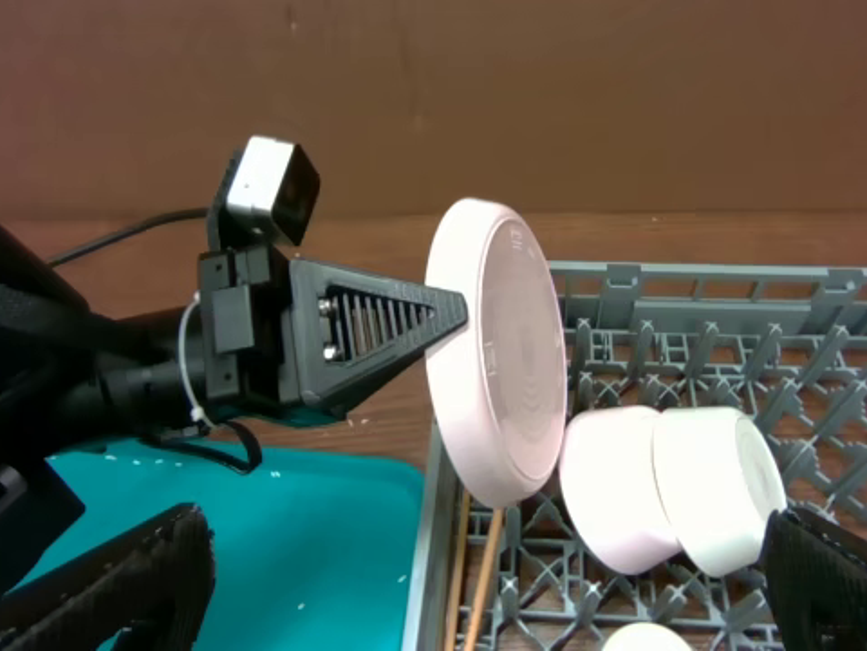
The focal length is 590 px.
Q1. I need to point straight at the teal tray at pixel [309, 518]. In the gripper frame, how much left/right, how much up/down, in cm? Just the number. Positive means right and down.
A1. [-15.2, 28.3]

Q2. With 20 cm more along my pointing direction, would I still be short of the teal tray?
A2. Yes.

